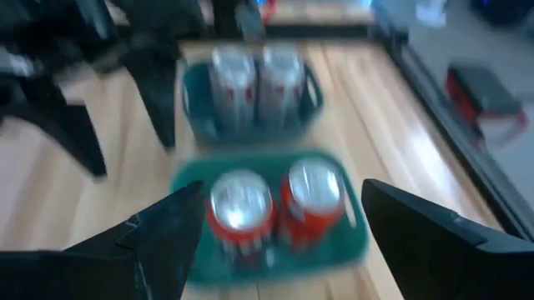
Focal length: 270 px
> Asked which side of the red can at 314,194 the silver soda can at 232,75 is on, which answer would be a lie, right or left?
Right
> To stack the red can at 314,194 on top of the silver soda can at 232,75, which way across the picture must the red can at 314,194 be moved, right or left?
Left
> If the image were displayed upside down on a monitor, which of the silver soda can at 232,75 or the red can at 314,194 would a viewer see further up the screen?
The red can
